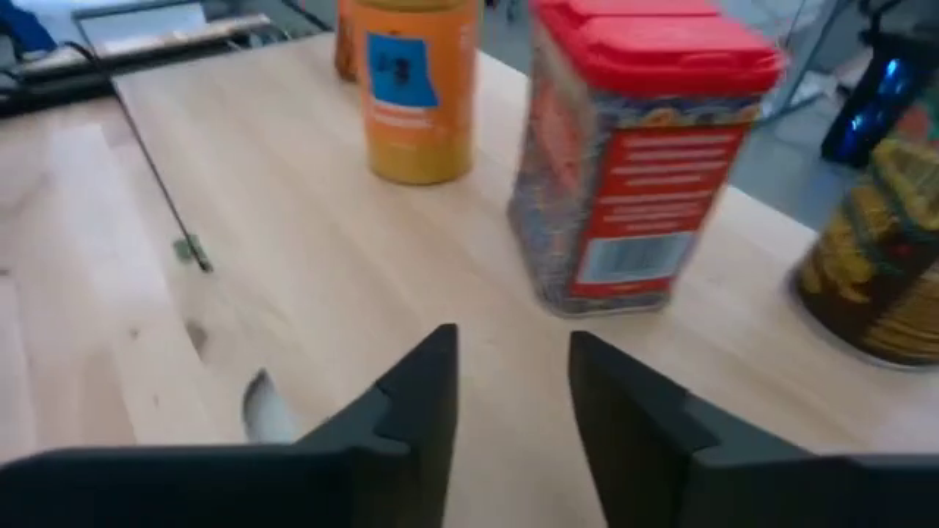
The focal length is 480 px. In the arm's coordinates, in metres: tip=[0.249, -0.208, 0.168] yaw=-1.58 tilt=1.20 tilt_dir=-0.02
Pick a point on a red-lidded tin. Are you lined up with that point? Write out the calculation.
Red-lidded tin: pixel (643, 154)
Going straight down, the gripper lands at: (509, 408)
Error right in the picture ≈ 0.028 m
Error up in the picture ≈ 0.029 m
Picture right, in the arm's axes = (cos(yaw), sin(yaw)) = (cos(-1.58), sin(-1.58)) = (-0.009, -1.000)
Picture up, in the arm's axes = (-sin(yaw), cos(yaw)) = (1.000, -0.009)
Move = error right × picture right + error up × picture up = 0.028 × (-0.009, -1.000) + 0.029 × (1.000, -0.009) = (0.029, -0.028) m
Goal = tip + move = (0.249, -0.208) + (0.029, -0.028) = (0.278, -0.236) m
Distance to move = √(0.029² + (-0.028)²) = 0.040 m
Lined up (within 0.02 m)? 0.040 ≥ 0.02, so no
